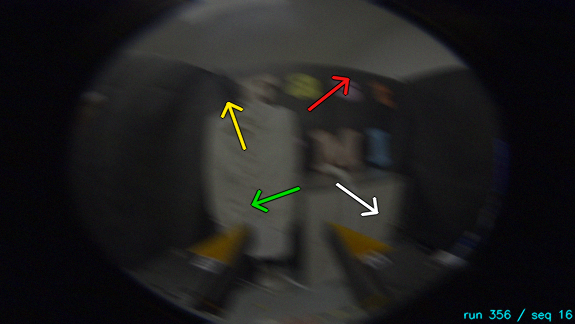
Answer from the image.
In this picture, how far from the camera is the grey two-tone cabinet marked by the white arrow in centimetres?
62.0

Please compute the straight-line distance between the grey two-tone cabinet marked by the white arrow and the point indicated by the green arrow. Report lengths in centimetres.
59.6

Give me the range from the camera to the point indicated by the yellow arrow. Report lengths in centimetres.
88.6

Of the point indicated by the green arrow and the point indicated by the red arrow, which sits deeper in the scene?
point indicated by the red arrow

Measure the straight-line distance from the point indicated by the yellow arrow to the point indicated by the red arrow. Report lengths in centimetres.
95.7

